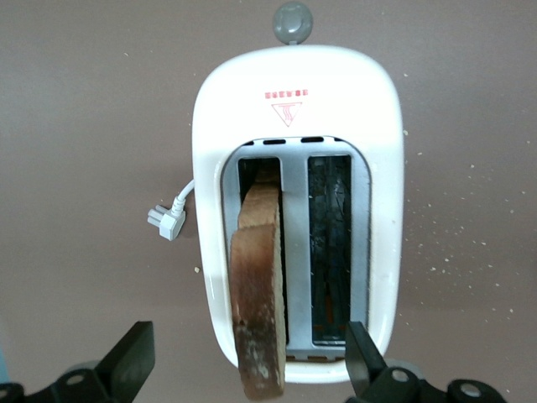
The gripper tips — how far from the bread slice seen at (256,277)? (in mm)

My estimate: 41 mm.

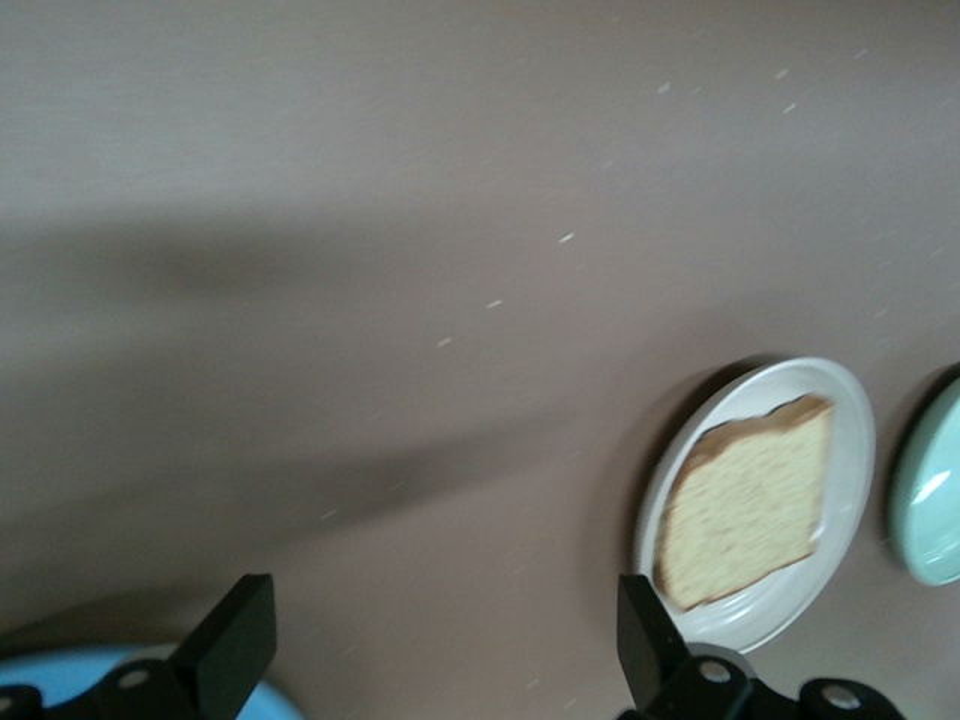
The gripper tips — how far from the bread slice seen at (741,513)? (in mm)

My estimate: 273 mm.

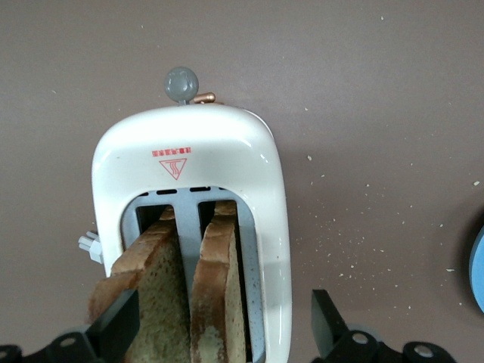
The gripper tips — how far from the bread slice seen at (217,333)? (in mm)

My estimate: 34 mm.

